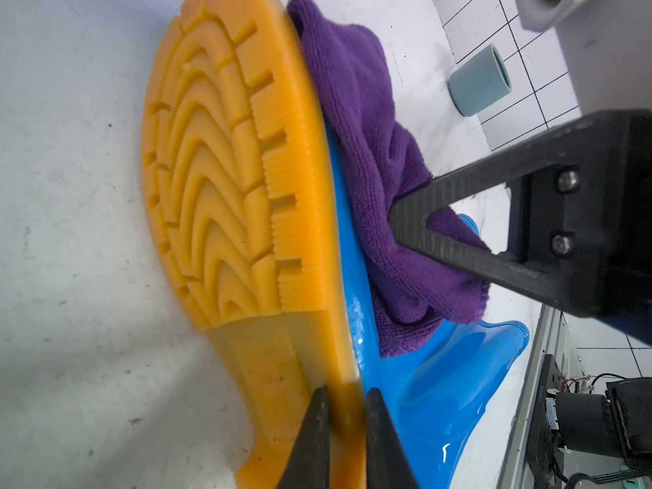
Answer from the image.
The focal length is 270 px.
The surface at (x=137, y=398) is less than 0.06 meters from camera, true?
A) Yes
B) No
B) No

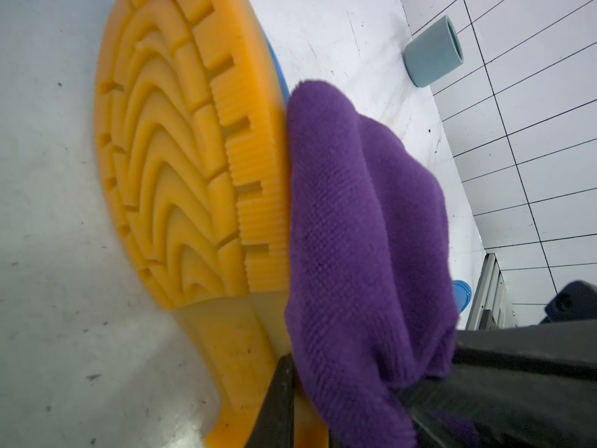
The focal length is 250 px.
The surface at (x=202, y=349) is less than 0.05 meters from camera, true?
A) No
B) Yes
A) No

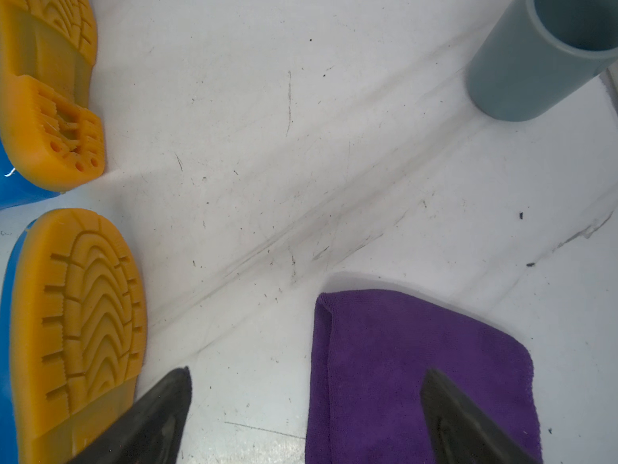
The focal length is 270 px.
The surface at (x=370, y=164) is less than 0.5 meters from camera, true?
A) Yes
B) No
A) Yes

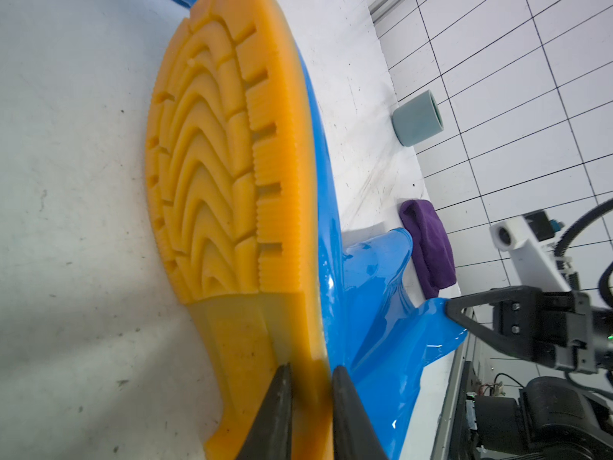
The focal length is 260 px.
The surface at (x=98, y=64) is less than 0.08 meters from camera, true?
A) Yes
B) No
B) No

